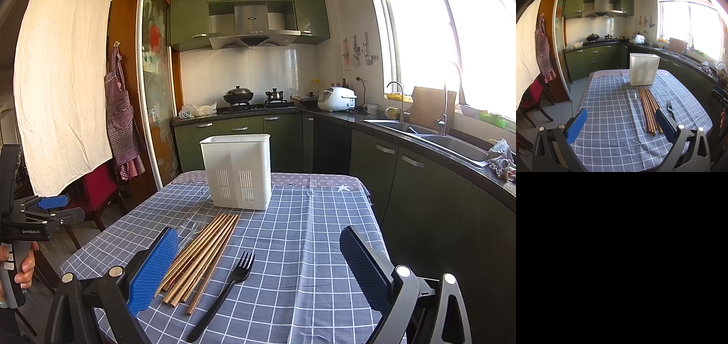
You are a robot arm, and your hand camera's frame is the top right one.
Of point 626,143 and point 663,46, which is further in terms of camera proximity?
point 663,46

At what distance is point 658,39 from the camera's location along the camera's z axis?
55.74 inches

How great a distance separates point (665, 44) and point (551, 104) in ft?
7.844

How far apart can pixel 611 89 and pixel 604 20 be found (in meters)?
2.268

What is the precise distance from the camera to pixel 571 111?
3.503 ft

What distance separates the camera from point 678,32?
40.10 inches

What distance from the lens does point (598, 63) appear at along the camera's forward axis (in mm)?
1762

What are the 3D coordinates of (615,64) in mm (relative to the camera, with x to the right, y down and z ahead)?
(-163, -551, 2003)

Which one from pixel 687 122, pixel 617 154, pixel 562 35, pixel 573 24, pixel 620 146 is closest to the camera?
pixel 617 154

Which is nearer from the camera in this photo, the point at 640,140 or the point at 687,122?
the point at 640,140

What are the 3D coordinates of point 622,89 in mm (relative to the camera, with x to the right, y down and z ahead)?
(1, 17, 396)

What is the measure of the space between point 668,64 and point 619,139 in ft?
3.342

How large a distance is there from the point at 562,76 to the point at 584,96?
954 mm

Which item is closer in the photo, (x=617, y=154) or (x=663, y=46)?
(x=617, y=154)

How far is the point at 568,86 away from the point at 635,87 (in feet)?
4.456

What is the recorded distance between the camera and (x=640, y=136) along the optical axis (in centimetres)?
20.6

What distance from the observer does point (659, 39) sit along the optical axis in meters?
1.389

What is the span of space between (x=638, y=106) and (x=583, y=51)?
1.622 m

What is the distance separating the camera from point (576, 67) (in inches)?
60.88

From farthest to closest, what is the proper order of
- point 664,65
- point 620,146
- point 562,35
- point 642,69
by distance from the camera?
point 562,35 → point 664,65 → point 642,69 → point 620,146

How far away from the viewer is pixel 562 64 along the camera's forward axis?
1101 mm

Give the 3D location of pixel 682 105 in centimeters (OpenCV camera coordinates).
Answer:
(28.3, 9.0, 29.8)

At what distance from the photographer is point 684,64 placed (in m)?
0.702
